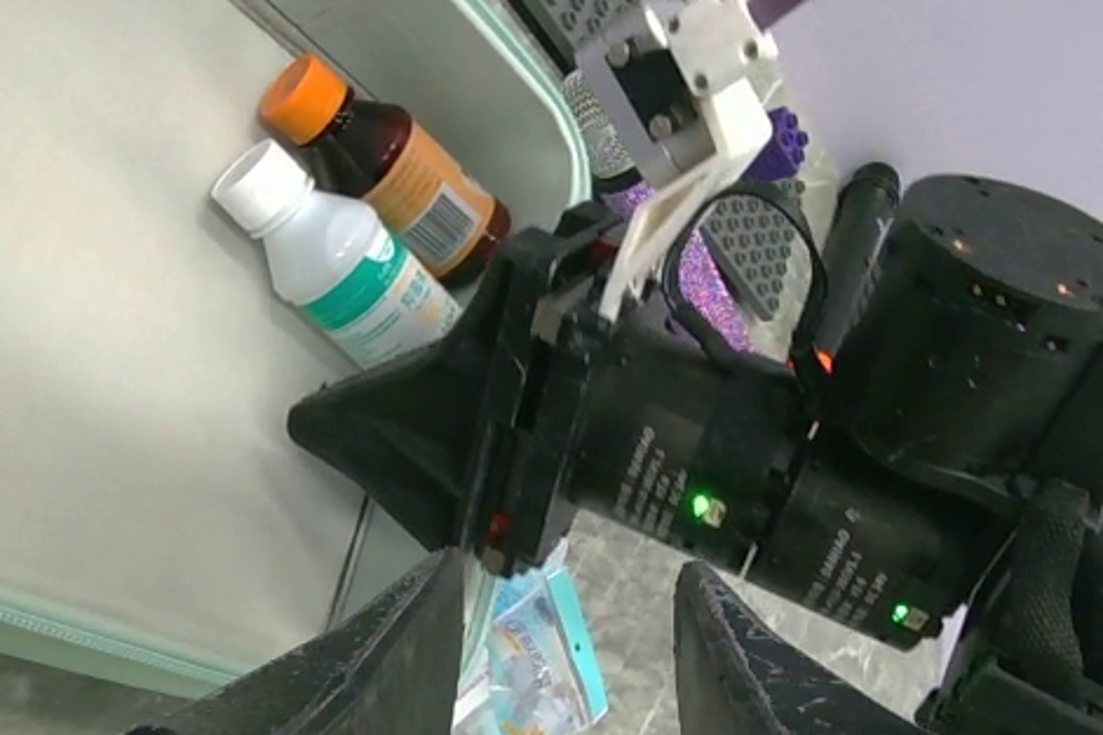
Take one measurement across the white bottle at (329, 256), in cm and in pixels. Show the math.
True size ≈ 4.6 cm
Edges: (284, 298), (376, 214)
Size in pixels = √((376 − 284)² + (298 − 214)²) = 125 px
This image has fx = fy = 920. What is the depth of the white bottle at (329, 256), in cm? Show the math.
Depth = focal length × true size ÷ size in pixels = 920 × 4.6 ÷ 125 = 33.9 cm
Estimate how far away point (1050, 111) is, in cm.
70.1
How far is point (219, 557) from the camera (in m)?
0.324
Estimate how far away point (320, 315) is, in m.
0.336
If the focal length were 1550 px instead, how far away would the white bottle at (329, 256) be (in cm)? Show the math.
Depth = focal length × true size ÷ size in pixels = 1550 × 4.6 ÷ 125 = 57.0 cm
